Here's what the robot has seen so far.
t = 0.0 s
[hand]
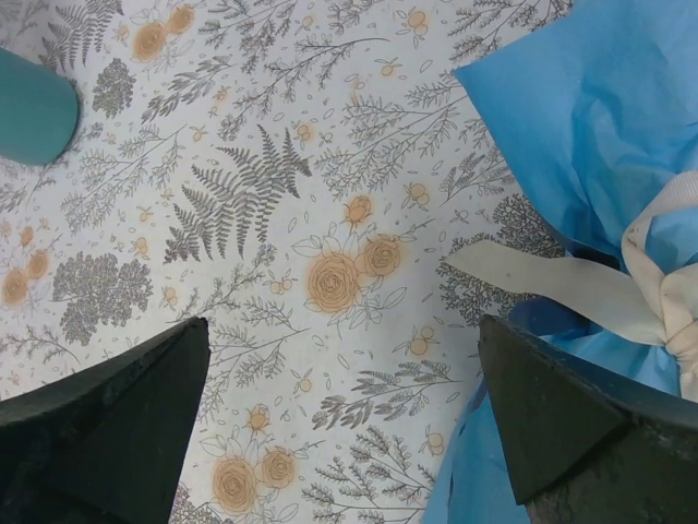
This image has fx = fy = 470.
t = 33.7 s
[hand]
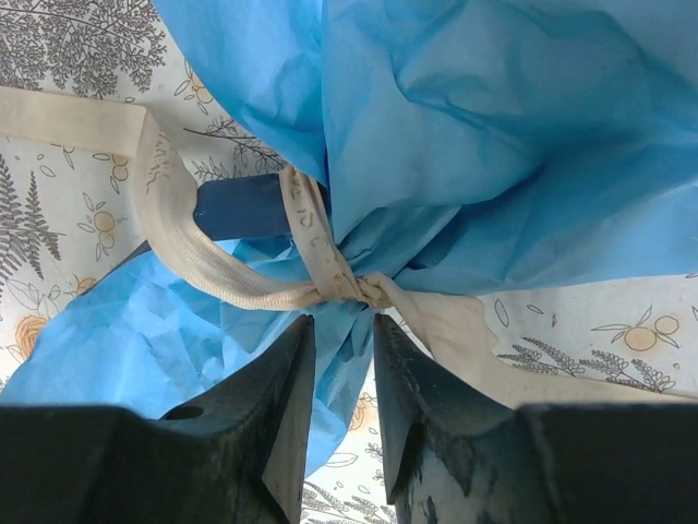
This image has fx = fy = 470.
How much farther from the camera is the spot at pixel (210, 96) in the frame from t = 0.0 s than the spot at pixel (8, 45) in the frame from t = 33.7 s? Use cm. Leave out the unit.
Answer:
17.9
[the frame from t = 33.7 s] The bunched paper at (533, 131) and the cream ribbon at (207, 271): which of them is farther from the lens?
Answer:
cream ribbon
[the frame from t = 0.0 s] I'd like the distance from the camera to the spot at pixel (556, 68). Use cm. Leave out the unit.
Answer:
22.4
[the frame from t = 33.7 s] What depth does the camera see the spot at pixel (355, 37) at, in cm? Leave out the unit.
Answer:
11.6
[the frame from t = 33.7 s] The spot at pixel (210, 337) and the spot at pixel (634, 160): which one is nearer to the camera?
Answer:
spot at pixel (634, 160)
